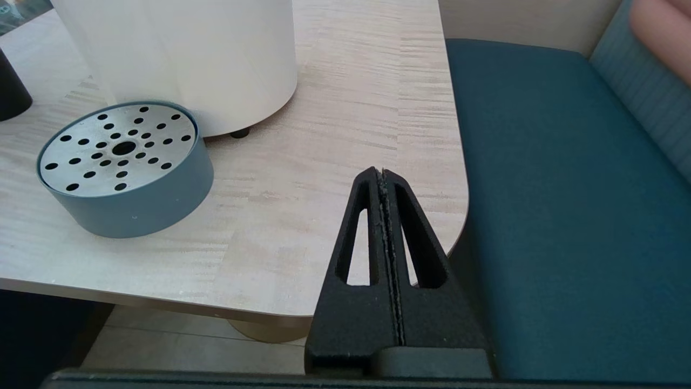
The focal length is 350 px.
Q1. Could you estimate how far the surface at [252, 66] is from the camera? Tell me briefly.
A1. Roughly 32.1 centimeters from the viewpoint.

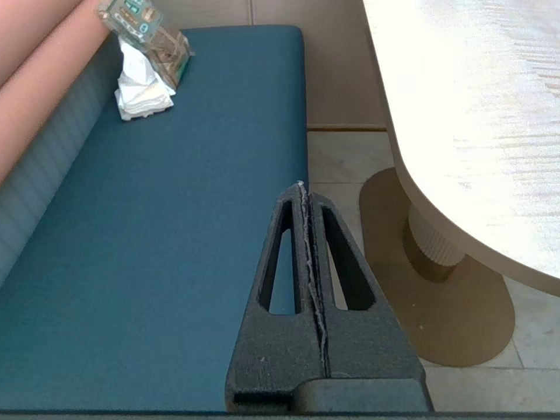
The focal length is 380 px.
Q2. Could you estimate how far the surface at [462, 202] is from the camera? Tell me briefly.
A2. Roughly 34.5 centimeters from the viewpoint.

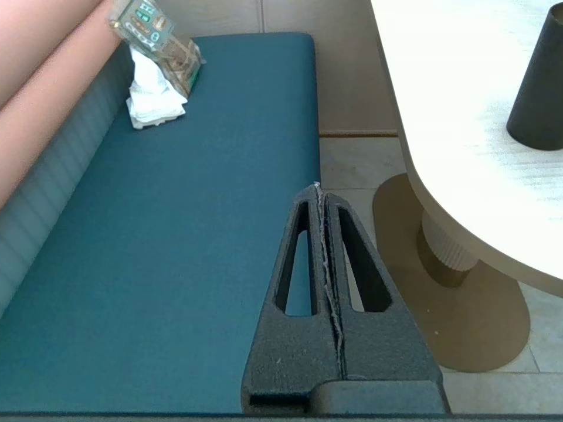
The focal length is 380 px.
Q3. Could you estimate how far the surface at [12, 70] is from the camera? Tell me briefly.
A3. Roughly 63.2 centimeters from the viewpoint.

